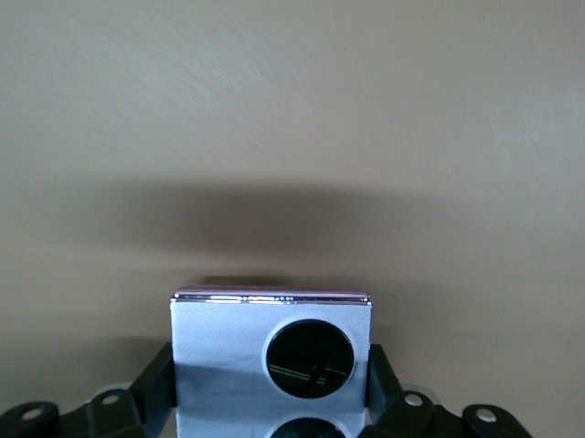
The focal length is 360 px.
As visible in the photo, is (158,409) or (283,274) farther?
(283,274)

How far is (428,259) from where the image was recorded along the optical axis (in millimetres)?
176

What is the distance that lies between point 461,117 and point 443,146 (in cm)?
1.5

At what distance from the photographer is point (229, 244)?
160 millimetres

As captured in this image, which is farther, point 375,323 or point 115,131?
point 375,323

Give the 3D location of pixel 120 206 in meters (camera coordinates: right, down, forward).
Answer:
(-0.074, -0.007, 0.150)

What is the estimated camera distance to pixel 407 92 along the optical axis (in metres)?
0.157

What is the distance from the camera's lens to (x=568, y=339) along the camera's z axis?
0.656 feet

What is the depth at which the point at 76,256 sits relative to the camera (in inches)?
5.96

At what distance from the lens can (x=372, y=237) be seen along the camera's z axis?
0.555 feet

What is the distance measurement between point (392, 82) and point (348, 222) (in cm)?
6.5

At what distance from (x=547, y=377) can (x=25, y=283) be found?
0.275 m

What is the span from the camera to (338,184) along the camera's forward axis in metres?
0.162

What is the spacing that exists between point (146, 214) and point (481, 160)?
0.156m

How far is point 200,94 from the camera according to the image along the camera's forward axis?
14.5cm

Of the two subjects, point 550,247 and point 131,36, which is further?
point 550,247

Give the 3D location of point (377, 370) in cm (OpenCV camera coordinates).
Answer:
(3.0, 5.3, 12.7)

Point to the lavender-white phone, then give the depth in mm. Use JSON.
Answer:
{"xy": [229, 357], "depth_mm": 126}
